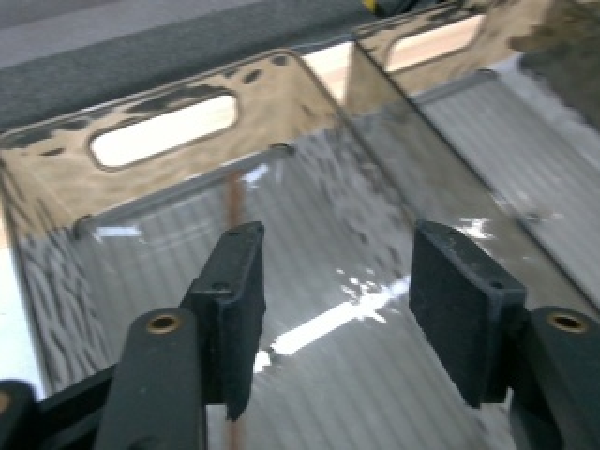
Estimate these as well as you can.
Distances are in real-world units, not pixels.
Checking: how far is the point at 499,192 from the point at 514,269? Tell me briefly.
About 10.4 centimeters.
So which is further, the point at 514,269 or the point at 190,117? Tell me briefly.
I'd go with the point at 190,117.
The point at 72,259 and the point at 507,197: which of them is farther from the lens? Tell me briefly.
My answer is the point at 507,197.
What's the camera's distance to the point at 499,192? Tell me briefly.
It's 27.3 centimeters away.
Distance of the point at 302,250 from the lens? Tell me briefly.
Roughly 24.7 centimeters from the viewpoint.
